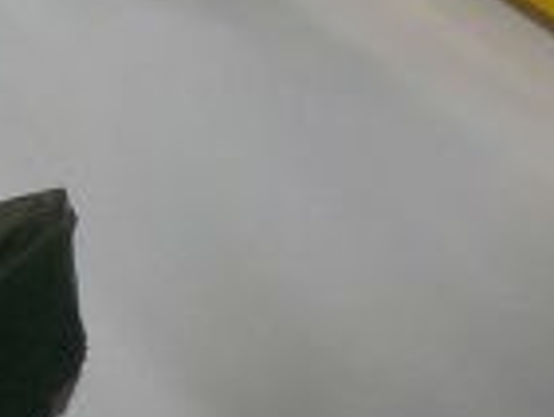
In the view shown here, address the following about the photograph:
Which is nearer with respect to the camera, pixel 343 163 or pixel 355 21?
pixel 343 163

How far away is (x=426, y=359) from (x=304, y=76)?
0.266 ft

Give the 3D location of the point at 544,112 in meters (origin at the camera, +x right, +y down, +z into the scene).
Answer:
(0.066, -0.024, 0.206)

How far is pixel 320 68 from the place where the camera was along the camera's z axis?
0.715 ft

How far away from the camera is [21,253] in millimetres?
74

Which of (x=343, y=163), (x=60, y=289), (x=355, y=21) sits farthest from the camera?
(x=355, y=21)

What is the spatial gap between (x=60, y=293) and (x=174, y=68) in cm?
14.6

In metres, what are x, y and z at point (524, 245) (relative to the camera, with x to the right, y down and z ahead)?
(0.055, 0.008, 0.187)

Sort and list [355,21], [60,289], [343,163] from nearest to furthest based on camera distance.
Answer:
1. [60,289]
2. [343,163]
3. [355,21]

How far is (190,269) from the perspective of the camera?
0.19 meters

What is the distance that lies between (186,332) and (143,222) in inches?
1.17

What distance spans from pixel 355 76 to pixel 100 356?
0.09 m

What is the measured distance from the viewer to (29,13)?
0.23 meters

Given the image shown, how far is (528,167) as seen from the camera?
7.77 inches

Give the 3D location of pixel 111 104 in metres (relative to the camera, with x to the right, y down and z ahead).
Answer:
(-0.040, -0.026, 0.216)

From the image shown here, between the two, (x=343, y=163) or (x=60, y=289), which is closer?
(x=60, y=289)

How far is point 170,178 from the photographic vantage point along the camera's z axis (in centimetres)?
20.3

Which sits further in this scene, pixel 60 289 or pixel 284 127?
pixel 284 127

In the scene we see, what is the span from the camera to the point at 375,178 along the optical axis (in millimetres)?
199

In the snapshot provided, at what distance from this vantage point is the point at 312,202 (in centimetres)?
19.7

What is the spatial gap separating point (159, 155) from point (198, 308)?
0.04 meters

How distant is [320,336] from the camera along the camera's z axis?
17.9cm
